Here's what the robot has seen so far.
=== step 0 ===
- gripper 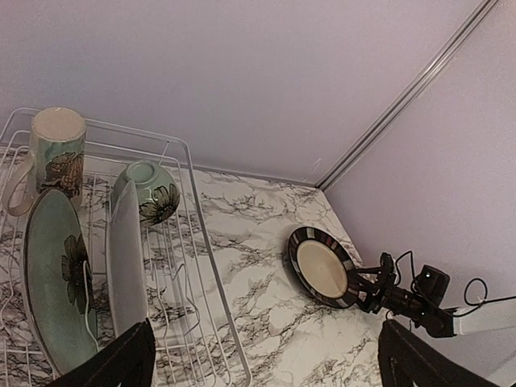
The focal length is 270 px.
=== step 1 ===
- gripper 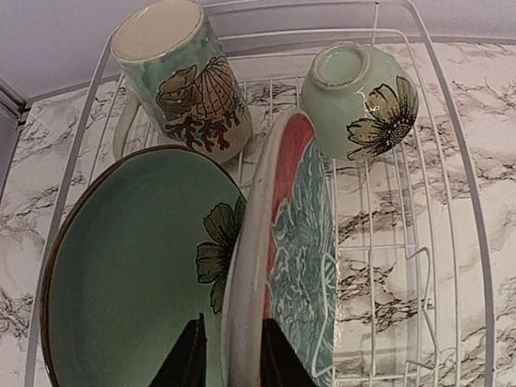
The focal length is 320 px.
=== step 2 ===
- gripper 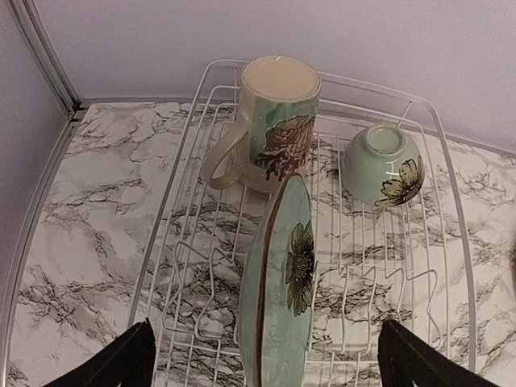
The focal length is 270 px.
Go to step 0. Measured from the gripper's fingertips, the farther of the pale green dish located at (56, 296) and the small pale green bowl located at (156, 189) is the small pale green bowl.
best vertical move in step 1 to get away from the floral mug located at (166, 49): down
